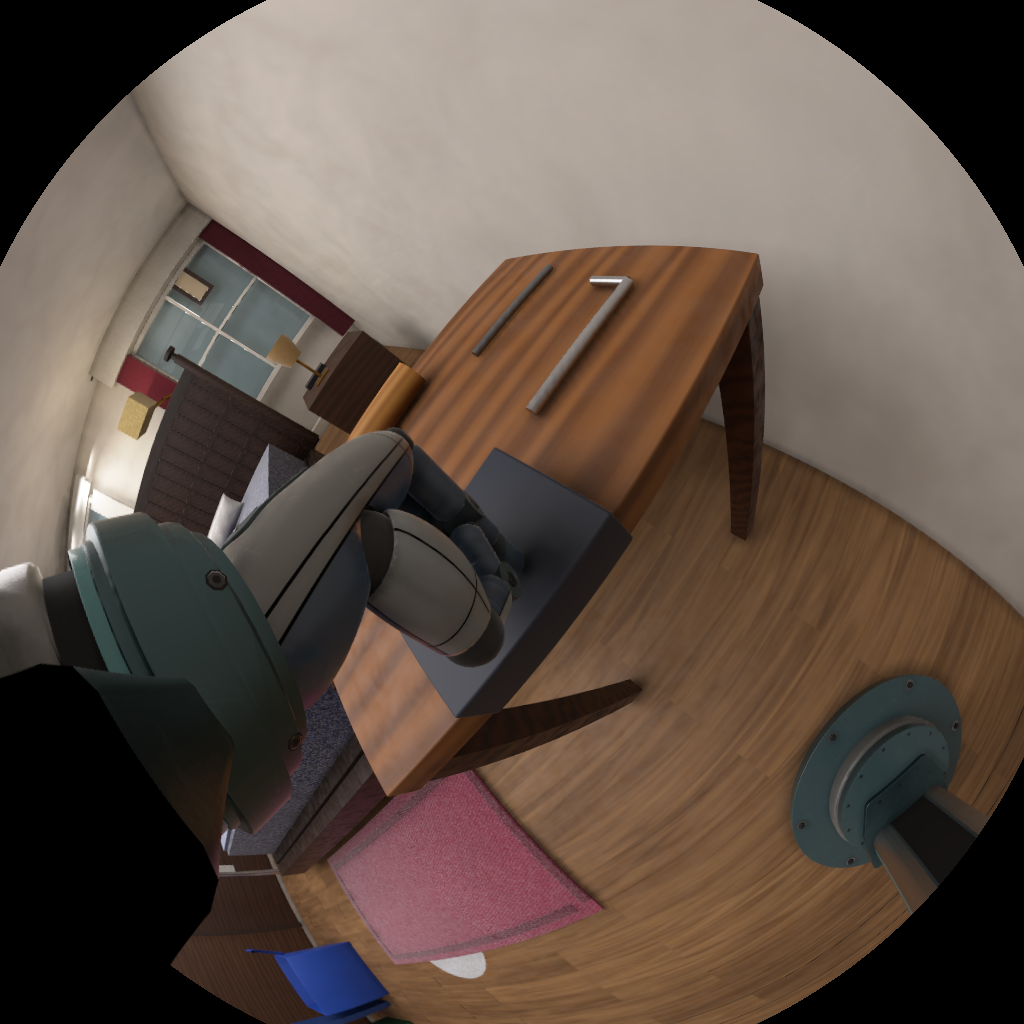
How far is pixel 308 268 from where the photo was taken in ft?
5.844

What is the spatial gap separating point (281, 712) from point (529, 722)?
423mm

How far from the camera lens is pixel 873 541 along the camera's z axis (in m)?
0.538

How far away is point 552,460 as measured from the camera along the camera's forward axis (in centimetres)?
24.7

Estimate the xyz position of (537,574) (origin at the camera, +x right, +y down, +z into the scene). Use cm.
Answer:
(1.3, 3.2, 17.0)

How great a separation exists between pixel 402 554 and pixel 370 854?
2.059 meters

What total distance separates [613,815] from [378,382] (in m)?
2.359

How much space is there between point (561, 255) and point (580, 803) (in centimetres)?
126.3

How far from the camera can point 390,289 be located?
4.988 feet

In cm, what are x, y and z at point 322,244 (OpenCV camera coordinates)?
(-103.8, -146.5, 126.3)

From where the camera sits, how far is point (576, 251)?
0.349 m

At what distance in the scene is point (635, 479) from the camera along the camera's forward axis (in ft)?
0.667

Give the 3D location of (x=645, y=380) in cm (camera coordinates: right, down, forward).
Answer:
(9.7, -9.6, 22.4)

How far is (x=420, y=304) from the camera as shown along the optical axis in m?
1.532

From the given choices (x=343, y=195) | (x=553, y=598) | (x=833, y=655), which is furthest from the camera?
(x=343, y=195)

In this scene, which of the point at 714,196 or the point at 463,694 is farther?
the point at 714,196

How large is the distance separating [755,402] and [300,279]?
351.2 centimetres

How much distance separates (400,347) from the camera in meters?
2.794

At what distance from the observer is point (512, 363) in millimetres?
322

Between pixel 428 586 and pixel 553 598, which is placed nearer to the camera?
pixel 428 586

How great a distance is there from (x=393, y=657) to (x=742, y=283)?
0.443 m

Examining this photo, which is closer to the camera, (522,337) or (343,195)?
(522,337)

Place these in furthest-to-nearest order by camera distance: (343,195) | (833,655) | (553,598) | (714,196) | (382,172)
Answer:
1. (343,195)
2. (382,172)
3. (833,655)
4. (714,196)
5. (553,598)
